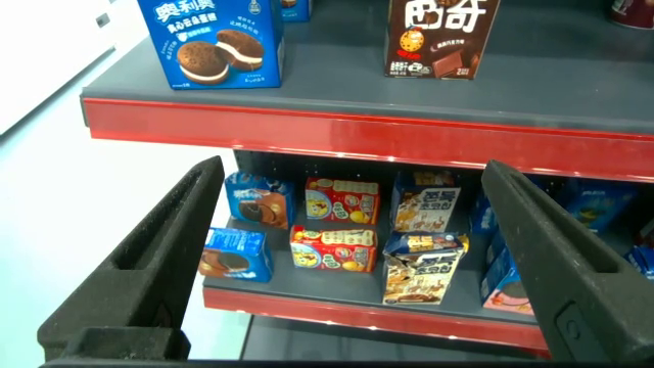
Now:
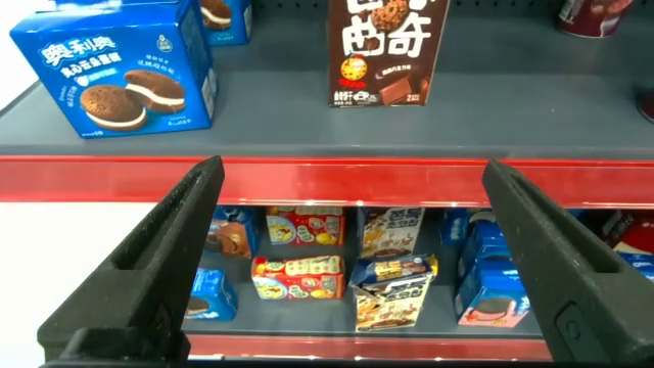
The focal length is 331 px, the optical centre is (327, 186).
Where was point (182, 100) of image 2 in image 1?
[260, 59]
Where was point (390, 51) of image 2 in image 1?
[447, 25]
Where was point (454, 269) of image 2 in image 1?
[482, 256]
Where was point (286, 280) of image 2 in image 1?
[321, 248]
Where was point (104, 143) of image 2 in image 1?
[190, 94]
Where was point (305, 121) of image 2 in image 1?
[363, 86]
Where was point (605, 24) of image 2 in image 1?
out of view
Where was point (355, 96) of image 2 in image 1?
[409, 67]
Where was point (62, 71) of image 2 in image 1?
[168, 27]
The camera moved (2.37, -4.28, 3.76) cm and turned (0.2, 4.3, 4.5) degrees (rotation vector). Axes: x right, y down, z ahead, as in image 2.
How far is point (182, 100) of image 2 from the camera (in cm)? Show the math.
Match in image 1: (260, 59)
Lens distortion: small
With the camera's turn undone = (260, 59) rotated by (-0.2, -4.3, -4.5) degrees = (224, 65)
Shift in x = 224 - 182 = 42 px
Pixels from centre = 224 - 327 = -103 px
Depth = (focal length * move right - pixels from centre * move ahead) / shift = (331 * 2.37 - (-103) * 3.76) / 42 = (784.47 - (-387.28)) / 42 = 1171.75 / 42 = 27.9 cm
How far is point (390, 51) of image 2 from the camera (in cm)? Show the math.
Match in image 1: (447, 25)
Lens distortion: small
With the camera's turn undone = (447, 25) rotated by (-0.2, -4.3, -4.5) degrees = (407, 22)
Shift in y = 22 - 51 = -29 px
Pixels from centre = 22 - 186 = -164 px
Depth = (focal length * move down - pixels from centre * move ahead) / shift = (331 * (-4.28) - (-164) * 3.76) / (-29) = (-1416.68 - (-616.64)) / (-29) = -800.04 / (-29) = 27.6 cm
